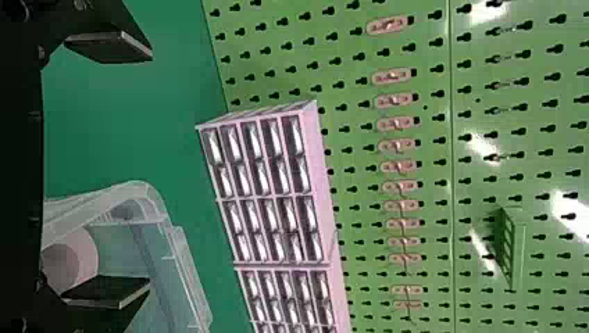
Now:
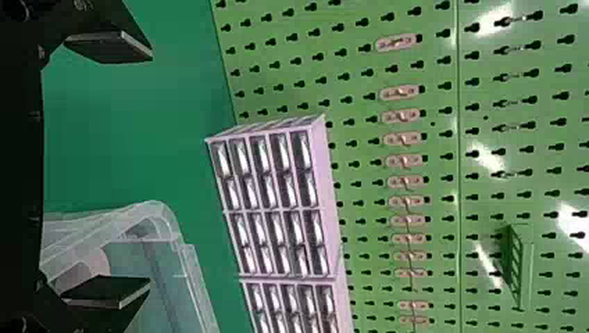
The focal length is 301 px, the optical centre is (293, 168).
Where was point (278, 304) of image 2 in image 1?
[273, 291]
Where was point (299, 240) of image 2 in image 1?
[293, 226]
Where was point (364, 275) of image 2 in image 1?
[359, 261]
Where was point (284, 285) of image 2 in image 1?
[278, 271]
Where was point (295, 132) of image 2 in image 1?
[286, 117]
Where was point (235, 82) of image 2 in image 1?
[225, 69]
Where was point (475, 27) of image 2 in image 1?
[467, 7]
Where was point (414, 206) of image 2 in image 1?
[407, 190]
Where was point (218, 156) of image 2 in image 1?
[210, 143]
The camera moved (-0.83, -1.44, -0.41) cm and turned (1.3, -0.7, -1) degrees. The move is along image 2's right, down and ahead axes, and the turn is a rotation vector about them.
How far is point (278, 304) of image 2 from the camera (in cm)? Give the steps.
Match in image 1: (273, 291)
Lens distortion: small
Without the rotation = (273, 291) rotated by (-1.3, 0.7, 1) degrees = (274, 299)
Parallax in y = 299 - 304 = -5 px, too small to triangulate
Depth ≈ 69.0 cm
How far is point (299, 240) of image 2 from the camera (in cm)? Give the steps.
Match in image 1: (293, 226)
Lens distortion: small
Without the rotation = (293, 226) rotated by (-1.3, 0.7, 1) degrees = (296, 233)
Parallax in y = 233 - 240 = -7 px, too small to triangulate
Depth ≈ 62.0 cm
